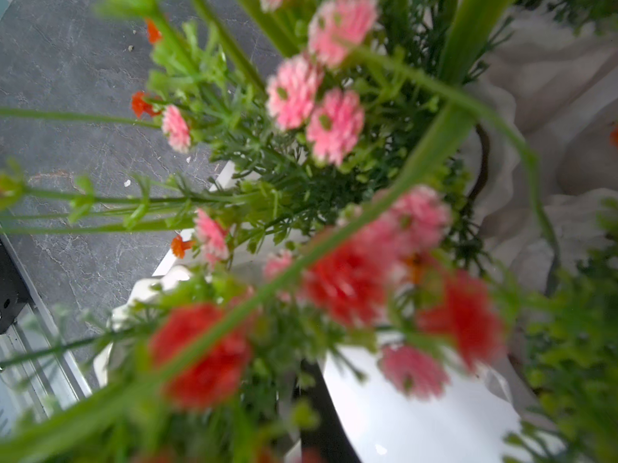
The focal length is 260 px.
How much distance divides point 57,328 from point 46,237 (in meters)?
0.092

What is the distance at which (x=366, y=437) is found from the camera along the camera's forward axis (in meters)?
0.176

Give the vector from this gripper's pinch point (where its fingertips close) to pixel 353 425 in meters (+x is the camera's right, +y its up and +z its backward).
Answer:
(0.036, -0.072, -0.083)

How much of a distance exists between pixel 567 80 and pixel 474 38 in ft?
0.283

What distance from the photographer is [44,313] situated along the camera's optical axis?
0.250m

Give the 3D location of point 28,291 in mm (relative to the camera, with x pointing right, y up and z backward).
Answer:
(-303, -61, -258)

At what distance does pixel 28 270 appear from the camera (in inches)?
10.24

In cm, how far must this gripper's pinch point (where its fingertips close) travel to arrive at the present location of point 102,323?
22.9

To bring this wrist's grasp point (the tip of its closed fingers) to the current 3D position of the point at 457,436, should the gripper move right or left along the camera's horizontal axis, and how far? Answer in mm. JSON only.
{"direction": "right", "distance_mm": 96}

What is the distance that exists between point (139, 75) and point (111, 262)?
0.179 metres

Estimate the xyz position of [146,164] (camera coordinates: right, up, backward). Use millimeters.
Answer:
(-158, 61, -239)

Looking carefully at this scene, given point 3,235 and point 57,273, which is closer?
point 57,273

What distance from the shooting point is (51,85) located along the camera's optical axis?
0.279 metres

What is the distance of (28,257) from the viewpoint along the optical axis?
0.262 m

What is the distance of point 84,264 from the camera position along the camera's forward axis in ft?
0.801

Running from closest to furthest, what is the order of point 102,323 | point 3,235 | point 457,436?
point 457,436
point 102,323
point 3,235

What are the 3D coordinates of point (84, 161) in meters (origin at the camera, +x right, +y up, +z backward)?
(-0.239, 0.070, -0.256)

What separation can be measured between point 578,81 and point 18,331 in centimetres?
46.9

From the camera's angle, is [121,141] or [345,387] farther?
[121,141]

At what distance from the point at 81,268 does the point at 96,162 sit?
10.3 cm

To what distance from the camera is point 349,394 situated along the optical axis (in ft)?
0.598

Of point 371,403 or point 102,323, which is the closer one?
point 371,403

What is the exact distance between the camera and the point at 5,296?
25.2cm

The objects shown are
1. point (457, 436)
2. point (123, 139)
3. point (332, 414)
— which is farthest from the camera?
point (123, 139)

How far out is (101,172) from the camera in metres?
0.250

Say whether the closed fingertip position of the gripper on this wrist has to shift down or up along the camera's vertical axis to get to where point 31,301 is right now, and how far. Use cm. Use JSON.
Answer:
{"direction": "down", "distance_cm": 2.1}

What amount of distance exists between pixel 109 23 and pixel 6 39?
7.24 inches
